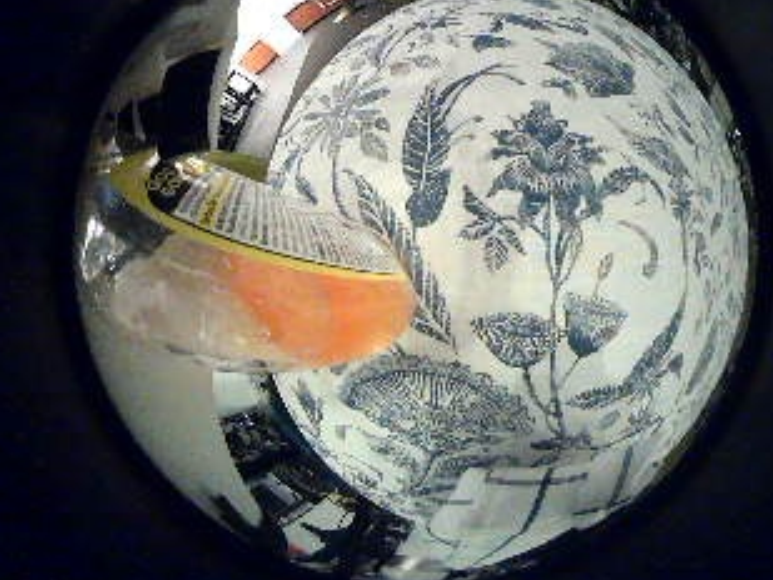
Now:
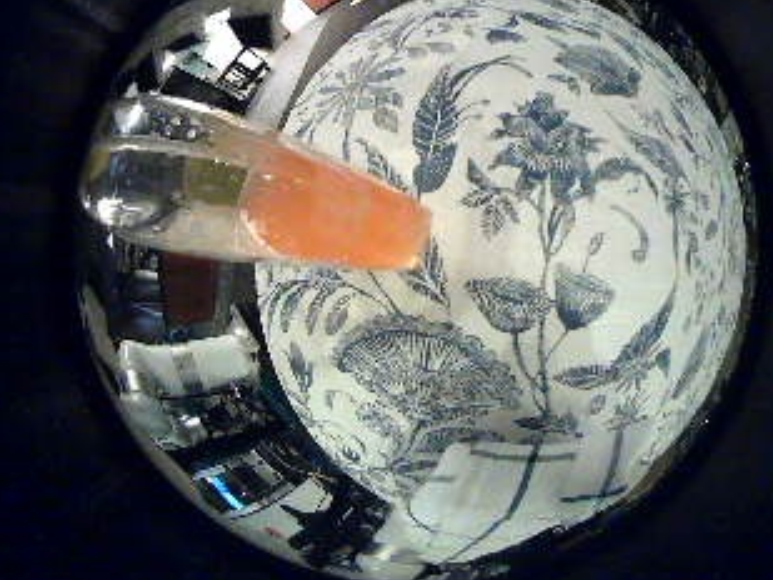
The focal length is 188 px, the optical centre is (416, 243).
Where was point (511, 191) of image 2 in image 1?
[514, 219]
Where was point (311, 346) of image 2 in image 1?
[318, 383]
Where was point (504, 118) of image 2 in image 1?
[499, 136]
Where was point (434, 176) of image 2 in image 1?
[428, 208]
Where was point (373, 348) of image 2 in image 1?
[381, 388]
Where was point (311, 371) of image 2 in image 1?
[320, 407]
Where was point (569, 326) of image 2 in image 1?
[580, 353]
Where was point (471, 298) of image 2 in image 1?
[478, 336]
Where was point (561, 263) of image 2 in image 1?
[571, 291]
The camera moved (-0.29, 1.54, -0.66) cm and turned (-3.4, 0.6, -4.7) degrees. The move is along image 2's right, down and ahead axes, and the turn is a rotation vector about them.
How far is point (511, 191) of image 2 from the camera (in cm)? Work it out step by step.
In image 1: (514, 219)
Lens distortion: too large to triangulate
Depth ≈ 9.7 cm
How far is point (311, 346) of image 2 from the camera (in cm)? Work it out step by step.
In image 1: (318, 383)
Lens distortion: too large to triangulate
Depth ≈ 13.0 cm
